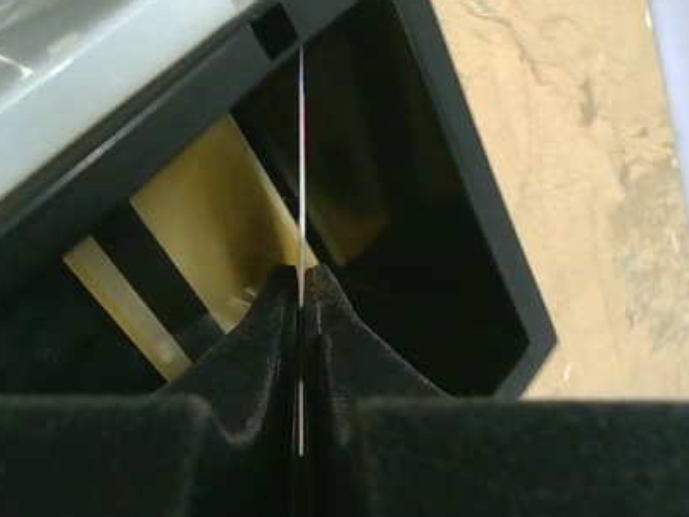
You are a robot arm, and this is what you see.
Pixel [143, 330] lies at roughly 182 millimetres from the camera.
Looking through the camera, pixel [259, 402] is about 76 millimetres away.
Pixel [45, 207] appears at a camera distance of 84 millimetres.
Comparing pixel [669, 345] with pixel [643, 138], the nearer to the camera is pixel [643, 138].
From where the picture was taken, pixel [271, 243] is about 208 millimetres away.
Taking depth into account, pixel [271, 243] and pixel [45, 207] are 125 millimetres apart.
